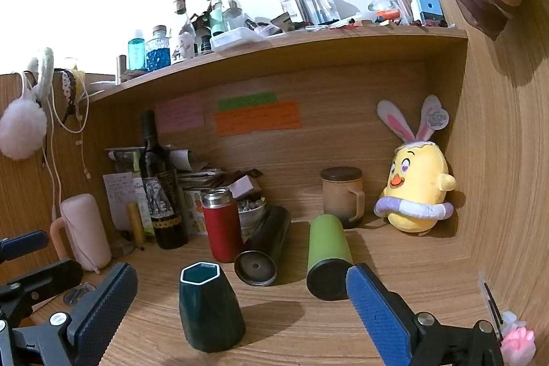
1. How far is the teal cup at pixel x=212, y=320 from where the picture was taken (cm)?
Around 23.4 centimeters.
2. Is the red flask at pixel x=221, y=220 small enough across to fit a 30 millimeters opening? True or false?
False.
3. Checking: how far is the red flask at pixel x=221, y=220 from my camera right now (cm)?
Around 41.4 centimeters.
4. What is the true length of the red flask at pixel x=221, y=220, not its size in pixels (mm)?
Around 133 millimeters.
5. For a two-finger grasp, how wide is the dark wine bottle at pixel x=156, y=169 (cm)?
Around 6.8 centimeters.
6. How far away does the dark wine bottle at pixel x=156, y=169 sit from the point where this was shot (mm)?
Around 479 millimeters.
